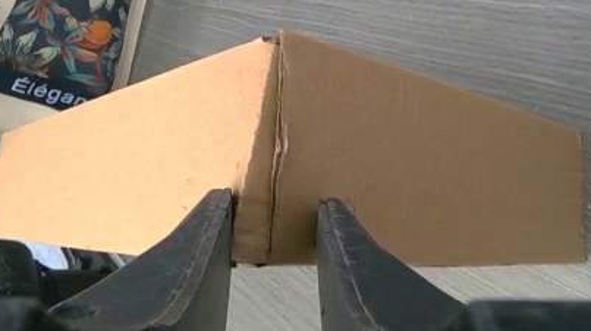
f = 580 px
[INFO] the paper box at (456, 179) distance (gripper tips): 7.0cm
